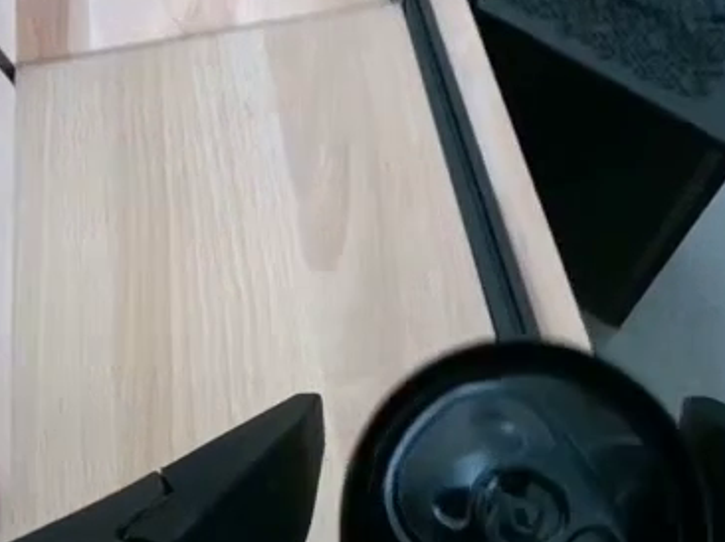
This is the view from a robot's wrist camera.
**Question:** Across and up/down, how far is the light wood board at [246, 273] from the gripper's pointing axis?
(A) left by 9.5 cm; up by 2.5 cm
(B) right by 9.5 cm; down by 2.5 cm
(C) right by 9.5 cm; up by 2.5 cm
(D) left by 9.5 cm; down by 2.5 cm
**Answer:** (D)

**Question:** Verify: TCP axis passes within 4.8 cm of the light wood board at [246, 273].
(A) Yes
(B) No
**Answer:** (B)

